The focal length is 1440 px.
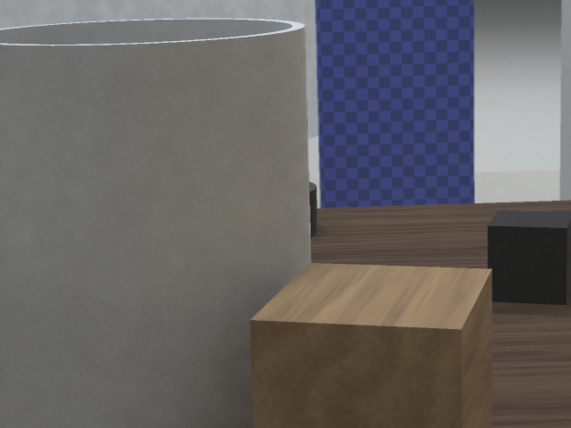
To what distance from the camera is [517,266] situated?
0.478 meters

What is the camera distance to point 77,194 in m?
0.321

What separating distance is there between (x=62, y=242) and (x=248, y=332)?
48 millimetres

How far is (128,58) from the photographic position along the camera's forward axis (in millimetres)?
314

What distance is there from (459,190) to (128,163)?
9.761ft

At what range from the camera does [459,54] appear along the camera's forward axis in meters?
3.202

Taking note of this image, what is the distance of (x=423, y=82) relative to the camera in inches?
126.47

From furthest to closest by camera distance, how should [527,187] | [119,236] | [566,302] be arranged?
[527,187] > [566,302] > [119,236]

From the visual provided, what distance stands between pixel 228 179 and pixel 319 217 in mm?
305

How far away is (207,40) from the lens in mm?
319

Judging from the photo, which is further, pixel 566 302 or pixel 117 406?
pixel 566 302

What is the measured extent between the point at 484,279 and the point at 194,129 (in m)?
0.073

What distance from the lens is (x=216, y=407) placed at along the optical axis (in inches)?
13.18

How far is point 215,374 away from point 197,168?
49mm

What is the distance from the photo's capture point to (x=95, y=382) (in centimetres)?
33.0

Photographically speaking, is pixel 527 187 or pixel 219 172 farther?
pixel 527 187

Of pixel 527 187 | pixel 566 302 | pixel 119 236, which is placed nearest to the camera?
pixel 119 236

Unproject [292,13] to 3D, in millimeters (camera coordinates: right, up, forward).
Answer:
(26, 771, 5535)

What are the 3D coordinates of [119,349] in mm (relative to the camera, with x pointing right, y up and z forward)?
(-38, -31, 327)

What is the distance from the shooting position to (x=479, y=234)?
588 mm

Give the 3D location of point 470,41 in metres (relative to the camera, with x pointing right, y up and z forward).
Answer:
(0.411, 0.384, 3.197)

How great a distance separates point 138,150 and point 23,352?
0.058 meters

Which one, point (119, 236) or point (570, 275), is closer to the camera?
point (119, 236)
